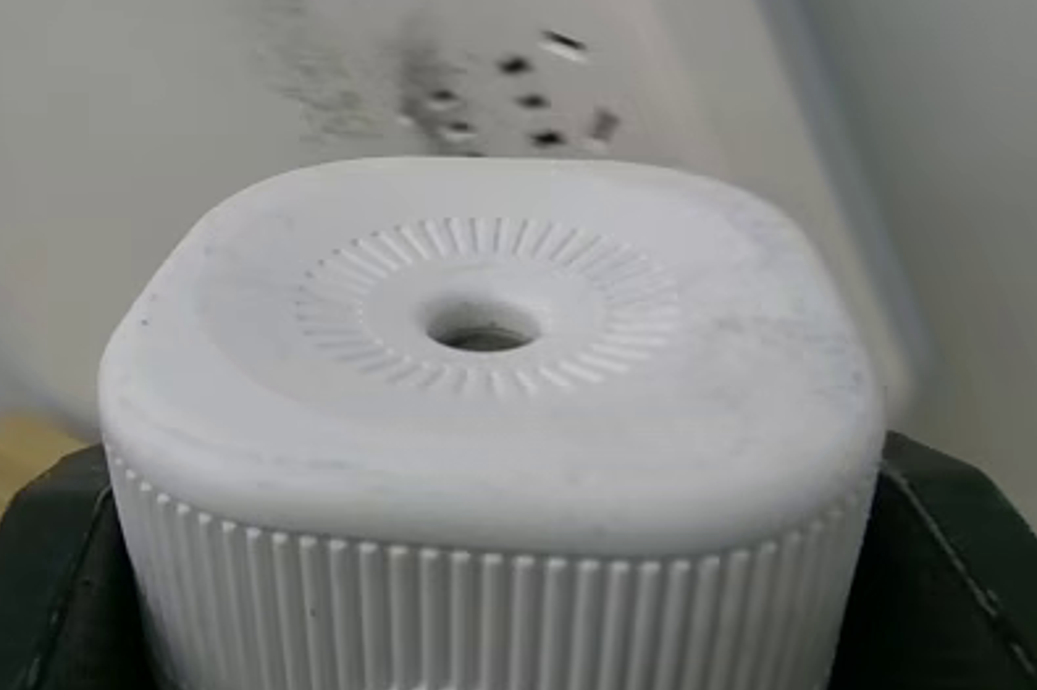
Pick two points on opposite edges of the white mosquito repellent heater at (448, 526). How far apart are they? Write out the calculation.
Actual span: about 5.0 cm
Edge pixels: (116, 485), (848, 577)
Span in the image = sqrt((848 - 116)^2 + (577 - 485)^2) = 738 px
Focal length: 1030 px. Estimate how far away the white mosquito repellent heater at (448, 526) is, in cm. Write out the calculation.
Depth = focal length * actual span / span in the image = 1030 * 5.0 / 738 = 7.0 cm
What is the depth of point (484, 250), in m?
0.092
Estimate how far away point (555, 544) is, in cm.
6.1
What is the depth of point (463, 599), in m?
0.063
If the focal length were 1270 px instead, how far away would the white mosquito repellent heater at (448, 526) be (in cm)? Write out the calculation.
Depth = focal length * actual span / span in the image = 1270 * 5.0 / 738 = 8.6 cm
